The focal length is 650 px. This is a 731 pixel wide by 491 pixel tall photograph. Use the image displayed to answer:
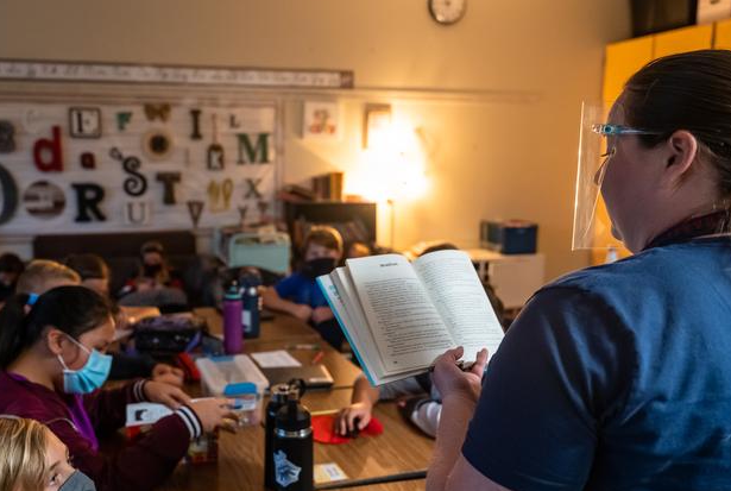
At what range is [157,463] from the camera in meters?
1.40

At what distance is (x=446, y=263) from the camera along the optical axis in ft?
4.13

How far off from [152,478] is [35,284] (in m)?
1.19

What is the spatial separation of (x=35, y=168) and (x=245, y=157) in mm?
1652

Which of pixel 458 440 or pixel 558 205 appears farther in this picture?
pixel 558 205

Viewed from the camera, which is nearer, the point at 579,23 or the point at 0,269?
the point at 0,269

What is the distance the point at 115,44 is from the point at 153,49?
290mm

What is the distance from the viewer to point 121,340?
2.64 m

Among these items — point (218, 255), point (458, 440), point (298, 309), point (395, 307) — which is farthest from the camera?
point (218, 255)

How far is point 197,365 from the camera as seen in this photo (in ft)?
7.02

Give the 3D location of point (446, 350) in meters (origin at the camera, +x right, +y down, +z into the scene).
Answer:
(0.14, 0.18, 1.10)

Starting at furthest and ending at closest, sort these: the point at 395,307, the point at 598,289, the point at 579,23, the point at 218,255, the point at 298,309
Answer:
1. the point at 579,23
2. the point at 218,255
3. the point at 298,309
4. the point at 395,307
5. the point at 598,289

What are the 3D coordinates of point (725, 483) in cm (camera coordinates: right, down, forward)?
(38, 25, 70)

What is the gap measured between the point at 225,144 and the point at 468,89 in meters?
2.26

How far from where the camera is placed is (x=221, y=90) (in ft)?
17.3

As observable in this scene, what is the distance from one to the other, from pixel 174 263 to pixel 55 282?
2723mm

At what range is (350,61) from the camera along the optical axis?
220 inches

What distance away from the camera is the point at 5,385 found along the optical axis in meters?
1.46

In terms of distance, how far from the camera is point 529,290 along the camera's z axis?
5782 millimetres

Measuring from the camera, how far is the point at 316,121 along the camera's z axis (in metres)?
5.53

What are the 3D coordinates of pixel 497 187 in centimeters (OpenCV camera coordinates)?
(123, -54, 617)

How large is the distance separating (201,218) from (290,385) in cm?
413
